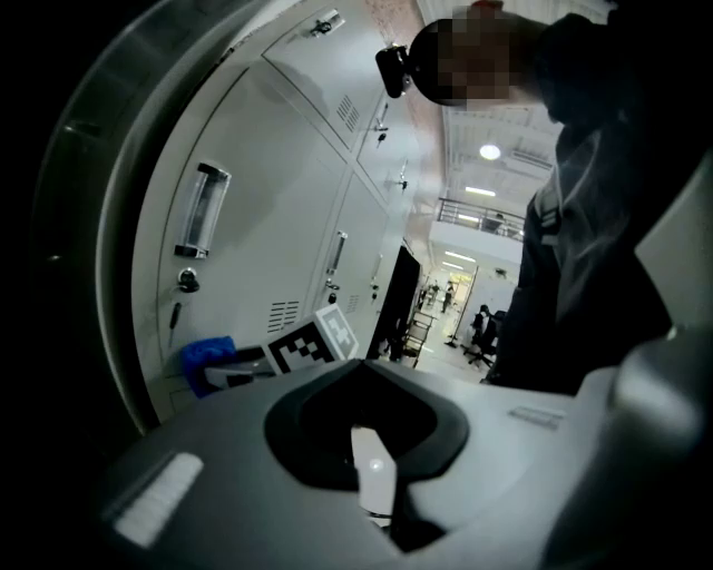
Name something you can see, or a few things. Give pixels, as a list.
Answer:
- upright handle [206,208]

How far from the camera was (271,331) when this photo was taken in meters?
0.291

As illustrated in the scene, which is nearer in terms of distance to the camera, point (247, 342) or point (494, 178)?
point (247, 342)

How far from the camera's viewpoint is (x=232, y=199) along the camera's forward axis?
0.559ft

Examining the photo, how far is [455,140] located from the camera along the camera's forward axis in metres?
3.043

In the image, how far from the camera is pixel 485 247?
3.436 m

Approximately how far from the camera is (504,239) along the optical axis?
10.804 ft

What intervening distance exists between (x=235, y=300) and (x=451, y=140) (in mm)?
5221

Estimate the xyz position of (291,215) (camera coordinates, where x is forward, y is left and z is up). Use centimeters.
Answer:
(25.7, 11.1, 11.5)

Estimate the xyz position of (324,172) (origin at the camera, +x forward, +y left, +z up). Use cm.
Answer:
(28.3, 6.4, 21.4)

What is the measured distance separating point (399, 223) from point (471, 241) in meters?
3.862

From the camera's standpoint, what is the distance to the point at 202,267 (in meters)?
0.163

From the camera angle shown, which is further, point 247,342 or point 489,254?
point 489,254

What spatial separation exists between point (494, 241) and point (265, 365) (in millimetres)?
4804

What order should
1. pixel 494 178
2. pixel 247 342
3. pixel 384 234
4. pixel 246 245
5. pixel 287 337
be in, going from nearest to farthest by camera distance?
pixel 287 337 → pixel 246 245 → pixel 247 342 → pixel 384 234 → pixel 494 178

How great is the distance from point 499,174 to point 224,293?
548.1 cm

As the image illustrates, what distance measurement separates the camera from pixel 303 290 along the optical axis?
13.30 inches

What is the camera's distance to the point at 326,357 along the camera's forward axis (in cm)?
14.8
